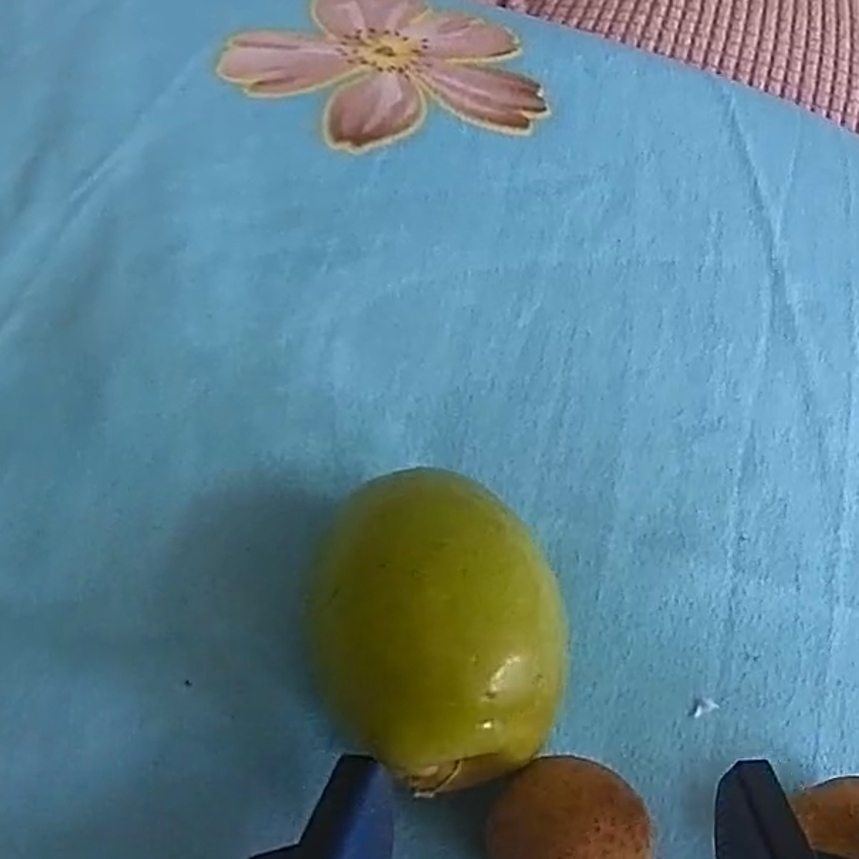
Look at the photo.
Pulling the small brown fruit at (565,839) to centre it in the picture: is the leading edge its right or left side?
[1] left
[2] right
Answer:
1
Moving the small brown fruit at (565,839) which way, left or right, would make it more off-centre in the picture?
[1] left
[2] right
Answer:
2
Going from the bottom of the image toward the top, which do you get to later: the small brown fruit at (565,839) or the green fruit at (439,628)?
[1] the small brown fruit
[2] the green fruit
Answer:
2
